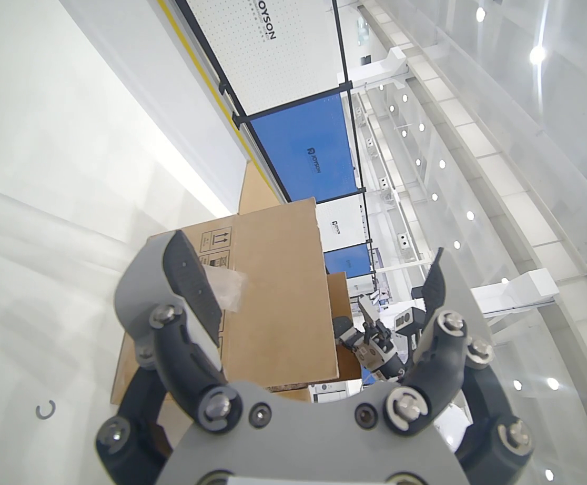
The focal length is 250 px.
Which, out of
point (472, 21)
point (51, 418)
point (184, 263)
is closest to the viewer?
point (184, 263)

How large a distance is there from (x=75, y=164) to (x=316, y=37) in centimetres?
220.6

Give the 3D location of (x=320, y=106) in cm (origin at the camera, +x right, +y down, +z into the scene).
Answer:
(25.1, -129.7, 233.9)

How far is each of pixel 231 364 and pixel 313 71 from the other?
7.982 ft

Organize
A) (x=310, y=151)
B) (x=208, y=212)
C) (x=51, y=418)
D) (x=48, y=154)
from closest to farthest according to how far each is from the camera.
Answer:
(x=51, y=418) < (x=48, y=154) < (x=208, y=212) < (x=310, y=151)

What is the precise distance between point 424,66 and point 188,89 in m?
6.691

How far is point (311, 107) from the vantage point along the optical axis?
2349 mm

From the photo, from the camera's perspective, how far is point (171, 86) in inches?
62.89

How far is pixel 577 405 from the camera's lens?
332.3 cm

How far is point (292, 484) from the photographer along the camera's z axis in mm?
46

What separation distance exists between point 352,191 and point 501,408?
3380 mm

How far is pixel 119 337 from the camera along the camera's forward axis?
13.35 inches

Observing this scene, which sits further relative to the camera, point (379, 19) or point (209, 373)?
point (379, 19)

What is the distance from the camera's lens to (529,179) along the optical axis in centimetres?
417.1

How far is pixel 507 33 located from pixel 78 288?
21.678 ft

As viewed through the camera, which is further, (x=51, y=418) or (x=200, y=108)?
(x=200, y=108)

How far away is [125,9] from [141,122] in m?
1.473

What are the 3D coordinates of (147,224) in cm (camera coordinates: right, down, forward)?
(-23.9, -2.9, 42.5)

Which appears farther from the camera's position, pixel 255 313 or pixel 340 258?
pixel 340 258

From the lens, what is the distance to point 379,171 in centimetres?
691.8

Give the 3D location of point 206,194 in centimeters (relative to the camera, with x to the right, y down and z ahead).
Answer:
(-20.7, -11.6, 61.2)

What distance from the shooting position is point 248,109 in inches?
93.56

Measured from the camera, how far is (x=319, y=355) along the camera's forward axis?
0.781 ft
